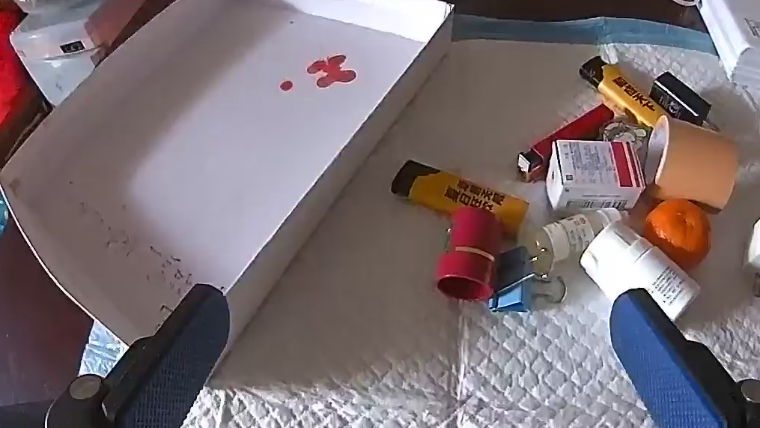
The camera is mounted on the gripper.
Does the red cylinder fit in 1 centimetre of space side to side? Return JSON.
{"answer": false}

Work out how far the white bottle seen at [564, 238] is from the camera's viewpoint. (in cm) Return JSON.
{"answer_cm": 23.1}

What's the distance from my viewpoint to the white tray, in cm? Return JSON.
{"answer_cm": 29.3}

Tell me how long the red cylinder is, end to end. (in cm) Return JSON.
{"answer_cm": 4.9}

